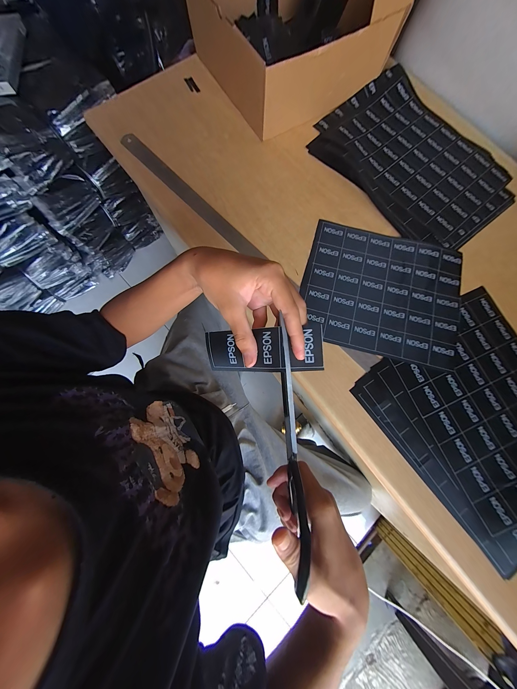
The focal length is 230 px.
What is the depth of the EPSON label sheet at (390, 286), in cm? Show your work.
Endpoints: (302, 276), (459, 312)
Physical span ≈ 25.8 cm
Apparent span = √((459 - 302)² + (312 - 276)²) = 161 px
Distance = focal length × physical span / apparent span = 230 × 25.8 / 161 = 36.9 cm
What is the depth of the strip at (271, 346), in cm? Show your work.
Endpoints: (207, 351), (322, 346)
Physical span ≈ 11.6 cm
Apparent span = √((322 - 207)² + (351 - 346)²) = 115 px
Distance = focal length × physical span / apparent span = 230 × 11.6 / 115 = 23.2 cm
